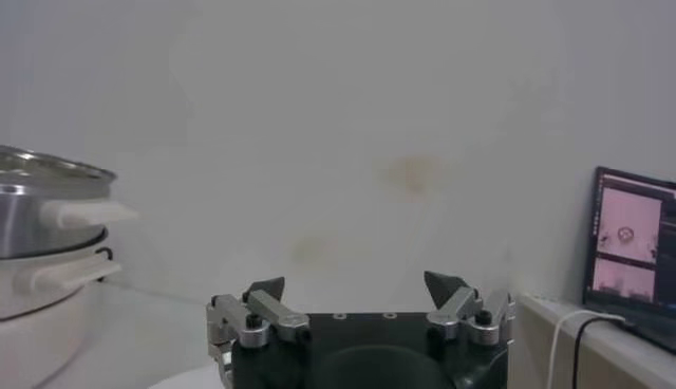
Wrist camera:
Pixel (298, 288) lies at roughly 63.9 cm from the camera.
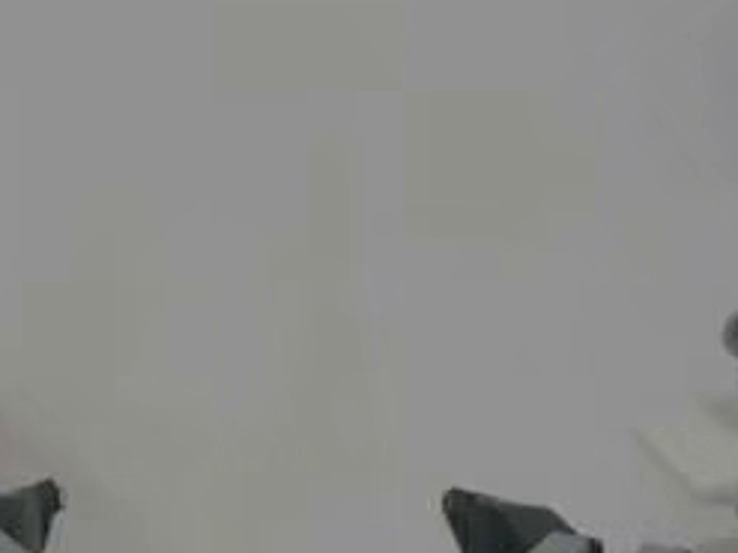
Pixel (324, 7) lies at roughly 66.3 cm from the camera.
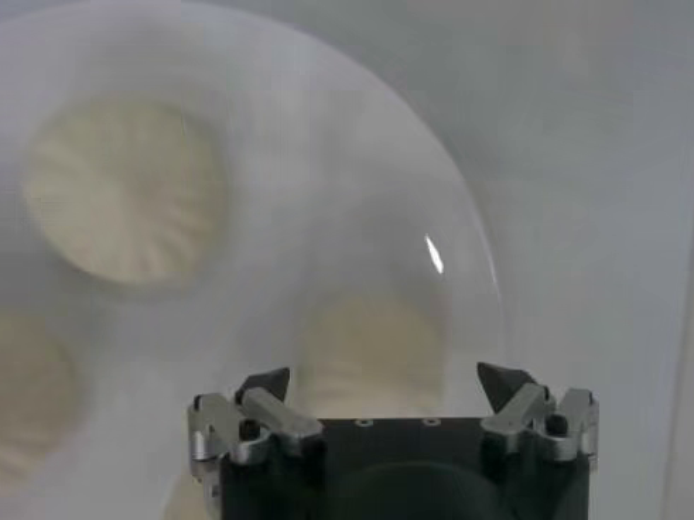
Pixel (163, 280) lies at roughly 22.7 cm from the camera.
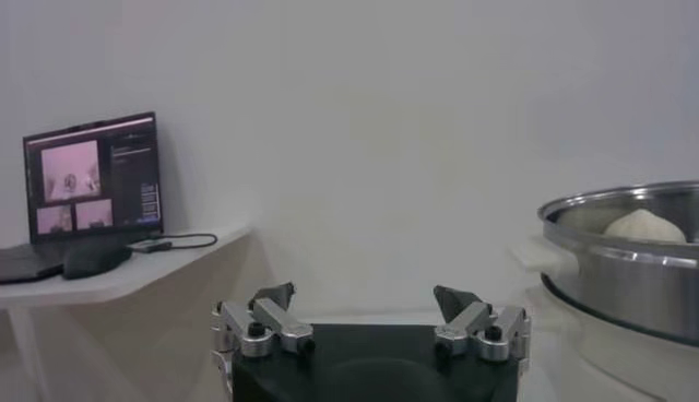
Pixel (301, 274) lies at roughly 73.9 cm from the camera.
